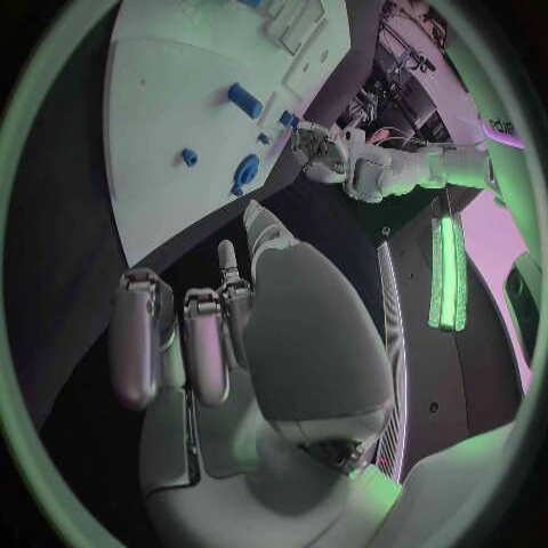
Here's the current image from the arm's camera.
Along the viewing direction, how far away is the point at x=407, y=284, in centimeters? roughly 164.2 centimeters
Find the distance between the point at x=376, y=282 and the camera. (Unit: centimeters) roughly 198.7 centimeters
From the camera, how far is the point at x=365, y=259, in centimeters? roughly 204.7 centimeters
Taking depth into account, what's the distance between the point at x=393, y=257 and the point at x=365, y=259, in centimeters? roughly 72.6 centimeters
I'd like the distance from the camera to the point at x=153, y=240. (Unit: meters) roughly 0.187 meters
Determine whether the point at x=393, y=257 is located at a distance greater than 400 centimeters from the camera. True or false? false
